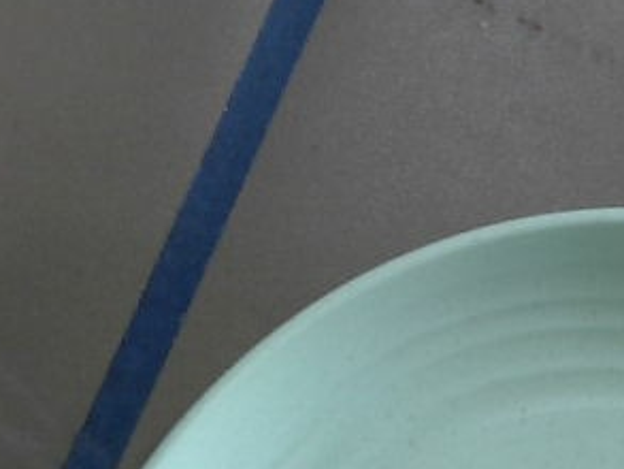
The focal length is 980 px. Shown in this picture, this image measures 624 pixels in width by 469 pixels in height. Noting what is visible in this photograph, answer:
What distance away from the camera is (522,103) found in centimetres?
22.2

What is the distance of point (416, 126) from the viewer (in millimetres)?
219

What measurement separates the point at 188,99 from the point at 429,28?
5.5cm

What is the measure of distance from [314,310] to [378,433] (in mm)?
36

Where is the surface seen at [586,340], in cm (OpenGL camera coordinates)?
(5.8, -2.2, -20.5)

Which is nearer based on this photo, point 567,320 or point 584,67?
point 567,320

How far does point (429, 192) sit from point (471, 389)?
0.045 metres

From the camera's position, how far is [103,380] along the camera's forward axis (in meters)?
0.209

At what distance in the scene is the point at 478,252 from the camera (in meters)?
0.187

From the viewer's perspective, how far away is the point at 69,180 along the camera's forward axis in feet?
0.700

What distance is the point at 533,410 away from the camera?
0.674 ft

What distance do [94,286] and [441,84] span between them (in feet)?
0.286

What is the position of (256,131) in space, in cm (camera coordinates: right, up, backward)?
(-1.2, 2.2, -21.8)

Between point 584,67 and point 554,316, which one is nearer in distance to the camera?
point 554,316

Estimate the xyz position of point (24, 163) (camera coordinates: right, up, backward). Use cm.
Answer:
(-6.0, 1.5, -21.3)

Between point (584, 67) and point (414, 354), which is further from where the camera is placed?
point (584, 67)

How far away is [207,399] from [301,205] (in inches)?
2.17

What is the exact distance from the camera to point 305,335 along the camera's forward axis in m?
0.182

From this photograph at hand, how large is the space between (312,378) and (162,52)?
0.079m

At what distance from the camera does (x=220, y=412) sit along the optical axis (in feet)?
0.594

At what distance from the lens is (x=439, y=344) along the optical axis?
0.653ft
